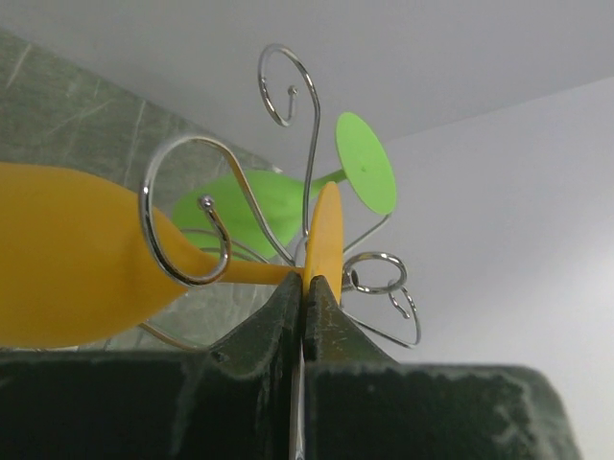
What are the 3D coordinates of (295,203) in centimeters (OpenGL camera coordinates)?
(-0.8, 2.0, -31.2)

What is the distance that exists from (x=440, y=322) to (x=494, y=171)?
0.925 feet

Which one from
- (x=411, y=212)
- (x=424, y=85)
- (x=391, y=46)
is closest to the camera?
(x=391, y=46)

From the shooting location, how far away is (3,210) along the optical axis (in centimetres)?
15.1

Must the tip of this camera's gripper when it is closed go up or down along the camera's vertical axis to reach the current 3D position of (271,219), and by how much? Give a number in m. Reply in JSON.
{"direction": "up", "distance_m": 0.026}

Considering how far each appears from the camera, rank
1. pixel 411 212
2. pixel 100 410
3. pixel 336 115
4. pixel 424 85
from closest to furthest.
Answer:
pixel 100 410
pixel 424 85
pixel 336 115
pixel 411 212

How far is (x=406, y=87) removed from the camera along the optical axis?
61.7cm

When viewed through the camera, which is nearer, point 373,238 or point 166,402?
point 166,402

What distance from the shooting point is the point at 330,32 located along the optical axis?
481 millimetres

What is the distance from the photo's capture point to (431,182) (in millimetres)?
759

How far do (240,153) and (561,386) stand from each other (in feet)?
2.16

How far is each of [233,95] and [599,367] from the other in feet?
2.22

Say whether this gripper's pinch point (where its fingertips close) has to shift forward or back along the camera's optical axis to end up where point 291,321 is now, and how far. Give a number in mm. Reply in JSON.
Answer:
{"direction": "back", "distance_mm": 52}

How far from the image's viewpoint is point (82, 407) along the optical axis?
3.2 cm

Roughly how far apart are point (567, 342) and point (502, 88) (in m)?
0.41

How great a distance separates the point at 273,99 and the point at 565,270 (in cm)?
52.8

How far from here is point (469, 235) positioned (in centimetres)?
71.4

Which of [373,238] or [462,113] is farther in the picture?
[373,238]

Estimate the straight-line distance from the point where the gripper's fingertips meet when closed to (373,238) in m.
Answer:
0.66

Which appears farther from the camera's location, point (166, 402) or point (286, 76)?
point (286, 76)

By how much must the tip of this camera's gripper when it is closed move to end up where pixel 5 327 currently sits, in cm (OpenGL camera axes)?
(-10.9, -1.7, -0.2)

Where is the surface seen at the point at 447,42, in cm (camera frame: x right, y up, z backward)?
(17.8, 23.7, -51.4)

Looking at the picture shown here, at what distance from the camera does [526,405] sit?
0.03 m

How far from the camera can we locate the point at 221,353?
0.08m

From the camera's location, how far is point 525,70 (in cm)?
59.5

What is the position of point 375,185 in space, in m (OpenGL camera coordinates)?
(0.047, 0.030, -0.282)

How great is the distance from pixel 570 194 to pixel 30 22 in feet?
2.48
